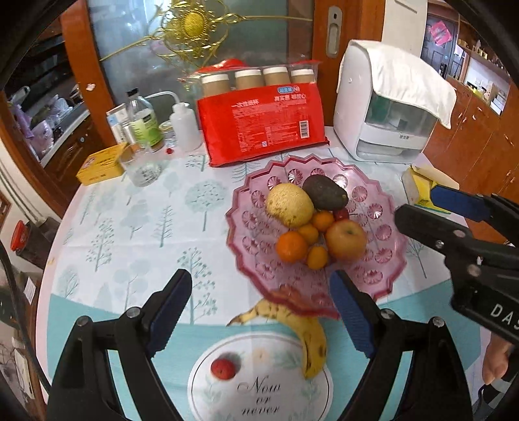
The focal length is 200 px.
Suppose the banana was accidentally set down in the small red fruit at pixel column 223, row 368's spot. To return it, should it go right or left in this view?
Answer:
Right
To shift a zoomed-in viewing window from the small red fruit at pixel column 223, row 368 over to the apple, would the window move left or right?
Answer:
Right
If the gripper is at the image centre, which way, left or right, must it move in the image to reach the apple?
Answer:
Right
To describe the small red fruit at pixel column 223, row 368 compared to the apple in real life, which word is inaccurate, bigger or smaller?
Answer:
Bigger
